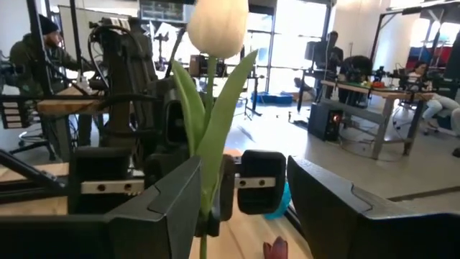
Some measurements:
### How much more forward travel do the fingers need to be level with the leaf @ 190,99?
Measured along the approach axis, the fingertips are short of the leaf @ 190,99 by 1.9 in.

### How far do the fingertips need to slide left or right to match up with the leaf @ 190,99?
Centering the tool tip on the leaf @ 190,99 calls for a sideways translation of 1.4 in to the left.

